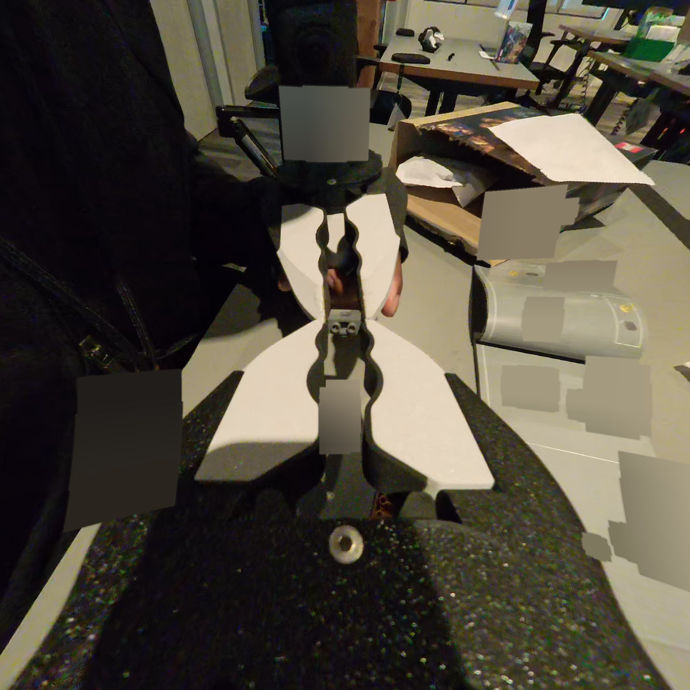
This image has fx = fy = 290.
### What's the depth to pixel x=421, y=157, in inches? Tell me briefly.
Estimated at 17.3 in.

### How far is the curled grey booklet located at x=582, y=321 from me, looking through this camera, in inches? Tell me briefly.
Approximately 9.7 in.

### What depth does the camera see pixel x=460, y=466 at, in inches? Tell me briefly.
2.6 in or so.

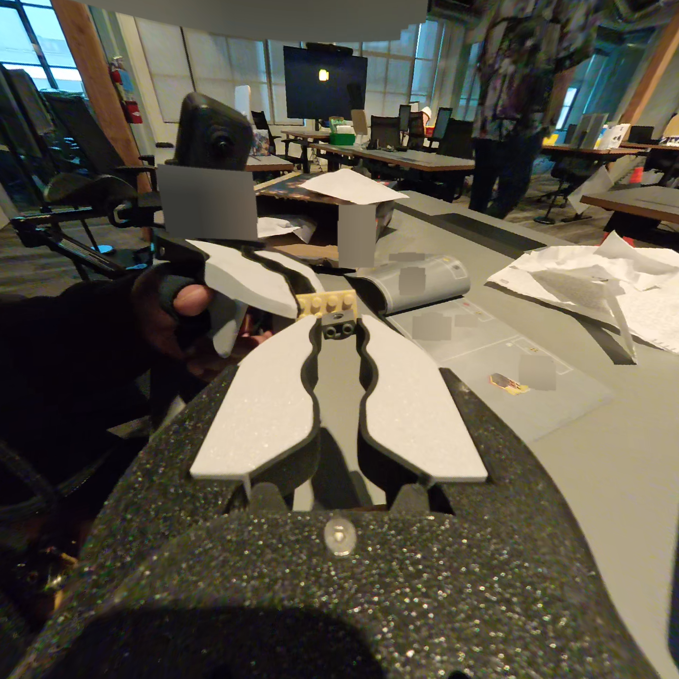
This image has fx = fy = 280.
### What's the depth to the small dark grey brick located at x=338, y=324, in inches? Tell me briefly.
Estimated at 5.3 in.

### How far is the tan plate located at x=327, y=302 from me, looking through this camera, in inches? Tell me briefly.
Approximately 5.6 in.

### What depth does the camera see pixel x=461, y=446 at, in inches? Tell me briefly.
2.8 in or so.

